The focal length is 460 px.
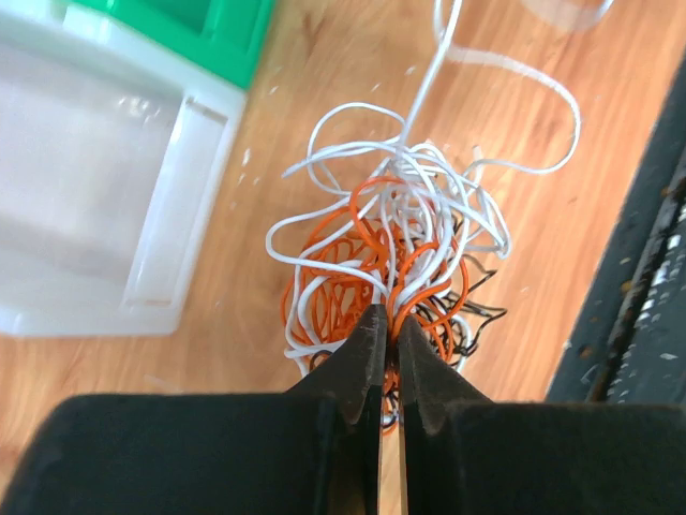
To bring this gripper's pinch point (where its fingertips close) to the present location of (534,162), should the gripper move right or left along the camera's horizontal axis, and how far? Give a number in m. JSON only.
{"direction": "right", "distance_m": 0.094}

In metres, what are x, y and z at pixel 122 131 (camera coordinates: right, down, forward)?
(-0.113, -0.065, 0.252)

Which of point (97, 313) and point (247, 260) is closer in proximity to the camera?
point (97, 313)

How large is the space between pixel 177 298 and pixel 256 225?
0.186ft

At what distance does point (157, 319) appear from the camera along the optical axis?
8.79 inches

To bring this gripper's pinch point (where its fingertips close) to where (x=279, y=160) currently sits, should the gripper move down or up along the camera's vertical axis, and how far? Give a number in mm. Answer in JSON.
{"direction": "up", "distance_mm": 72}

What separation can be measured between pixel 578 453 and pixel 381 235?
0.130m

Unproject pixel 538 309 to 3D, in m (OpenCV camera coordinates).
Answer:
(0.116, 0.031, 0.263)

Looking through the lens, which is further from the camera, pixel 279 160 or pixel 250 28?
pixel 279 160

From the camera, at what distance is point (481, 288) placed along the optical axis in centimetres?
26.1

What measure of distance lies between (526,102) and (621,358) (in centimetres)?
16.7

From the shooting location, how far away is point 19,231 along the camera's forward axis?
25.5cm

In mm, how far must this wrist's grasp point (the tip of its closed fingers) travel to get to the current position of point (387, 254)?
21

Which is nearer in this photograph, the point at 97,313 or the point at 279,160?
the point at 97,313

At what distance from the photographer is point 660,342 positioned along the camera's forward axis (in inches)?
10.45

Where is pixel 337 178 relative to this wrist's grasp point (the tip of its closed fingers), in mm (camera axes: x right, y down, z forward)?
(-19, -63, 106)

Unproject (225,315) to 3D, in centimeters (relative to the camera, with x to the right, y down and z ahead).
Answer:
(-6.3, 3.2, 26.2)

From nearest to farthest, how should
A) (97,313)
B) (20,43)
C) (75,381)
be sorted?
(97,313)
(20,43)
(75,381)

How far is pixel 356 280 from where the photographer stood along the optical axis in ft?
0.515

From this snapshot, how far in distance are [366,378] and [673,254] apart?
0.264 m

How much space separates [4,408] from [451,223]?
260 mm

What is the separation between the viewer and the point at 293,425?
0.113 ft

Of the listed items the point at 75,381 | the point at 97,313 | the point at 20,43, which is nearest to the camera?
the point at 97,313

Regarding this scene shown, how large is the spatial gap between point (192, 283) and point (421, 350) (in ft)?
0.602

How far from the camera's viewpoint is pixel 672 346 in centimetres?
26.5

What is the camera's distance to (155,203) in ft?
0.692

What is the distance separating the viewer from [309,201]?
10.11 inches
